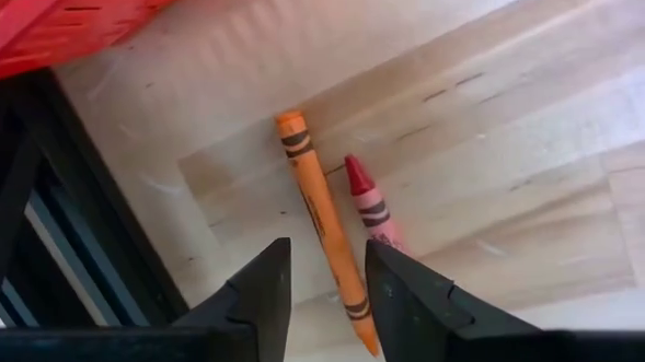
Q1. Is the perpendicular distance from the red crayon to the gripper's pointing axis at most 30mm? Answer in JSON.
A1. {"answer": true}

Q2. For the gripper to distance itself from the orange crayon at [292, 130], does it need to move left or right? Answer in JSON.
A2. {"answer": "right"}

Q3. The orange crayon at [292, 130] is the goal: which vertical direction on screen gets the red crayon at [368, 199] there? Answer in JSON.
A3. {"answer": "up"}

